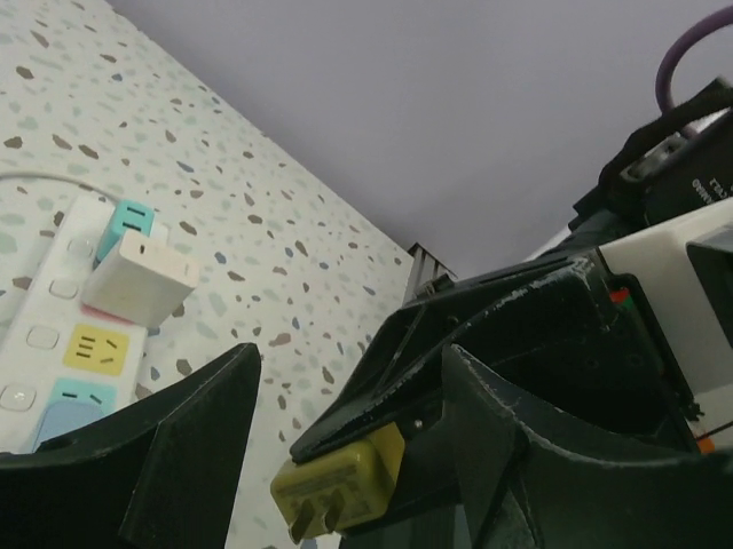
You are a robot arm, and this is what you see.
Question: How far does the TCP still need to travel forward to reach the level of the white power strip at column 70, row 357 (millimetres)? Leave out the unit.
Answer: 69

Question: In the direction the gripper is pointing, how far off is the plug at column 133, row 216 (millimetres)? Leave out the unit.
Answer: 171

Question: Hey, is the white adapter at column 143, row 279 within 500 mm of your fingertips right now? (yes/no)
Answer: yes

Question: Left or right: where is the plug at column 133, row 216 relative to the jaws?
Answer: left

Question: Say whether the arm needs to shift left or right to align with the white power strip at column 70, row 357.
Answer: left

